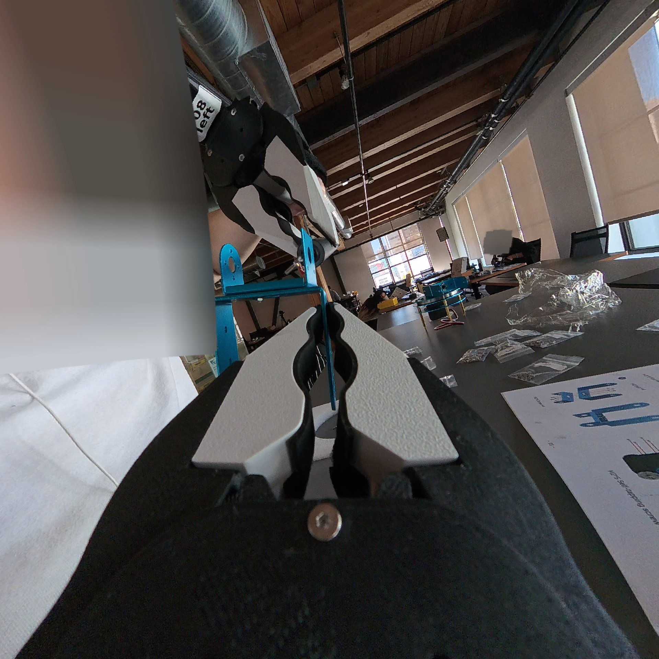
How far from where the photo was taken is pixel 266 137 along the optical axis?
22.9 cm

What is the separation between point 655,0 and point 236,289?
16.268 feet

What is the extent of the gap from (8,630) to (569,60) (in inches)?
233.05

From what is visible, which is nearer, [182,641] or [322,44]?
[182,641]

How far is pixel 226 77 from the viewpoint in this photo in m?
1.72

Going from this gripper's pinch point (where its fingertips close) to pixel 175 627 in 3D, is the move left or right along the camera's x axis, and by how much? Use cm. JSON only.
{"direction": "left", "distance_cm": 2.0}

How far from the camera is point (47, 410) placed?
0.17 metres

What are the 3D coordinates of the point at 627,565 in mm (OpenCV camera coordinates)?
(128, 101, 118)

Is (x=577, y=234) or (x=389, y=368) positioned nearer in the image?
(x=389, y=368)

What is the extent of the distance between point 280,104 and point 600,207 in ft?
15.18

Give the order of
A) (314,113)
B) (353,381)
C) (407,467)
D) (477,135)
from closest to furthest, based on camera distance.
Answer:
(407,467)
(353,381)
(314,113)
(477,135)

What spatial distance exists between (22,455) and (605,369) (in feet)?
1.51

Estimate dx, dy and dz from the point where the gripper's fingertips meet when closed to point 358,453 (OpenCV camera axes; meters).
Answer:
(0.009, 0.045, -0.082)

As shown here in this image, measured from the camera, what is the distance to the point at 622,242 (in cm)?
403.3

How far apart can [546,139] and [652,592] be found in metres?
6.21

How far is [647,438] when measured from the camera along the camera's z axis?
0.566 ft

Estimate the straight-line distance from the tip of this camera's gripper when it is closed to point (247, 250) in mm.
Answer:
263

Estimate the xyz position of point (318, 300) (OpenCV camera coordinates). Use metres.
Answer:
(-0.174, -0.438, 4.178)

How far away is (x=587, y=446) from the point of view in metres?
0.18

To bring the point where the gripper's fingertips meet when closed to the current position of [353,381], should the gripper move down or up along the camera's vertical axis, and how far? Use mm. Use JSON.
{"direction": "down", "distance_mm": 29}

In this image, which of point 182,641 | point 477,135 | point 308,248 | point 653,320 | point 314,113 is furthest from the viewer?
point 477,135

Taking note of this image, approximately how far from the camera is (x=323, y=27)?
2262 millimetres

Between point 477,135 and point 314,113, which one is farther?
point 477,135

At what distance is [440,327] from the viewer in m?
0.64

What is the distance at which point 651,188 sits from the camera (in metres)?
3.29

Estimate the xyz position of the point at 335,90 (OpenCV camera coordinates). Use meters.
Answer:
(0.073, -2.761, 3.198)

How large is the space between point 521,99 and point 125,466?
21.428 feet
